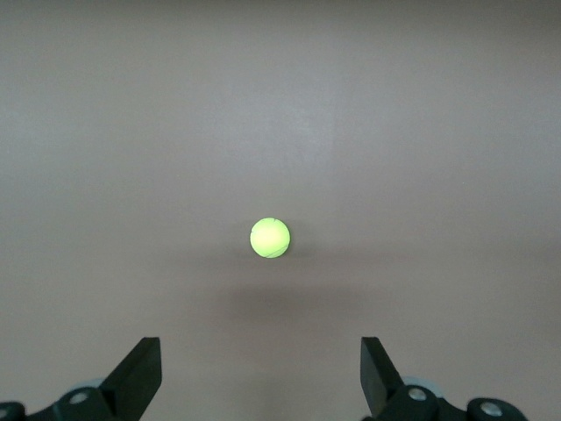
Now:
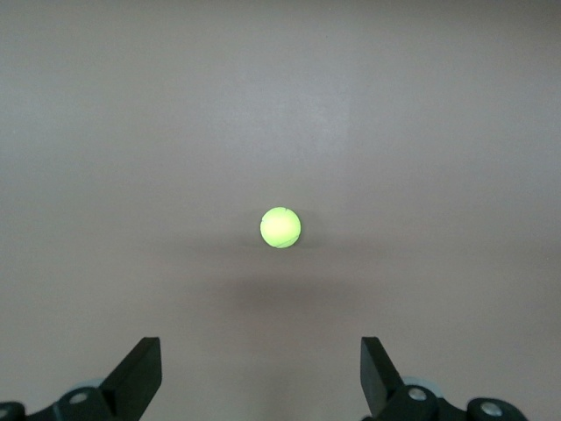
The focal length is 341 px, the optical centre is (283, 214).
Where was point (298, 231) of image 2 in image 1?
[287, 241]
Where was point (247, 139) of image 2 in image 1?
[235, 152]
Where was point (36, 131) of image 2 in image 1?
[31, 150]
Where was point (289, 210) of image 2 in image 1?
[278, 221]
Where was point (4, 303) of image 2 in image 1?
[2, 320]
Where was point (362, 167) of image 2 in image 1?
[348, 176]
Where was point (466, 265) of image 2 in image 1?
[455, 269]
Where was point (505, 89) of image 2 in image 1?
[485, 97]
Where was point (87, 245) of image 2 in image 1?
[82, 260]
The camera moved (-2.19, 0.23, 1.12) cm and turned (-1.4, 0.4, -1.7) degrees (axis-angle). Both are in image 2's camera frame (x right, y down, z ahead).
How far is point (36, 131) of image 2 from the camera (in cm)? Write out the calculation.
In image 1: (31, 150)
Lens distortion: small
Corrected for the turn = (31, 150) rotated by (1.4, -0.4, 1.7) degrees = (28, 133)
Shift in x = 28 - 36 = -8 px, too small to triangulate
Depth by eye: about 56.4 cm
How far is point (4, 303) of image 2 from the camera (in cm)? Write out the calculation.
In image 1: (2, 320)
Lens distortion: small
Corrected for the turn = (2, 320) rotated by (1.4, -0.4, 1.7) degrees = (-3, 303)
Shift in x = -3 - 4 = -7 px, too small to triangulate
Depth by eye: about 61.2 cm
